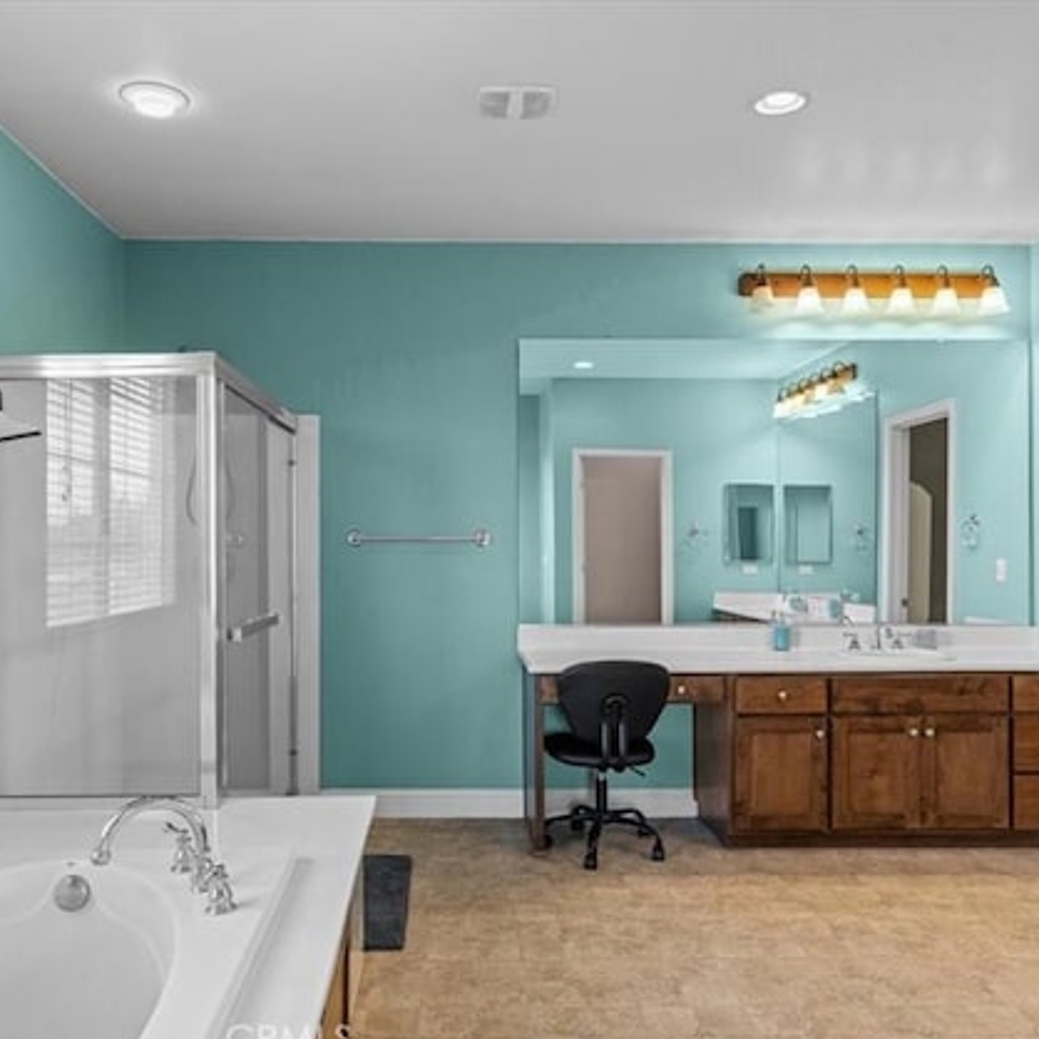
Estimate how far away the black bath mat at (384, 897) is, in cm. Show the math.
Edges: (387, 853), (387, 952)
True size: about 33.9 cm
Size in pixels = 952 - 853 = 99 px
Focal length: about 1010 px
Depth = focal length * true size / size in pixels = 1010 * 33.9 / 99 = 345.8 cm
